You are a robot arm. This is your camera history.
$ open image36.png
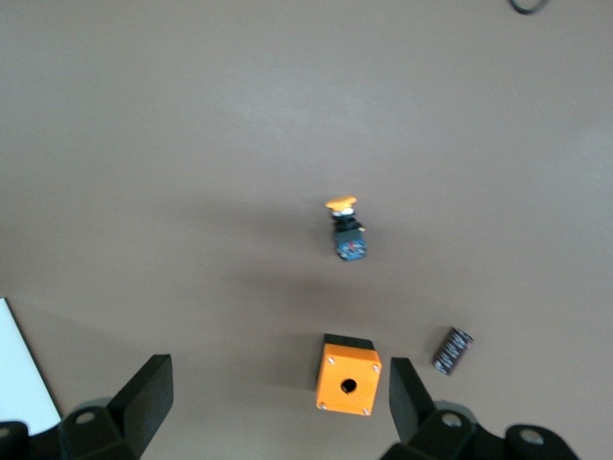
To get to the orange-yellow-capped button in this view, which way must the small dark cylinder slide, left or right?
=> left
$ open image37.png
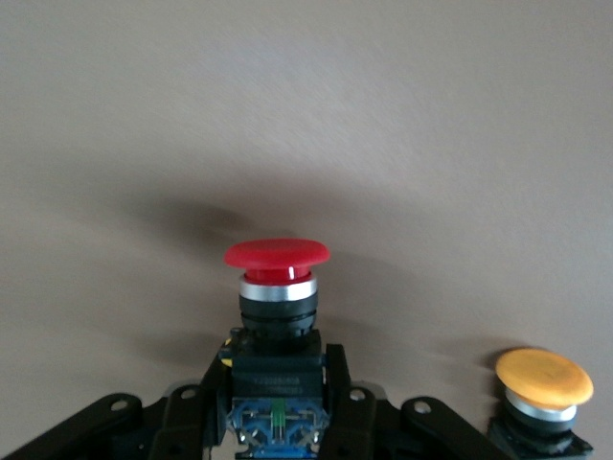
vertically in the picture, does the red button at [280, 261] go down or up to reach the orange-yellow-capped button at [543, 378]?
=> down
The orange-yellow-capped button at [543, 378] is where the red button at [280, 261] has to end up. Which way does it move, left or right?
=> right
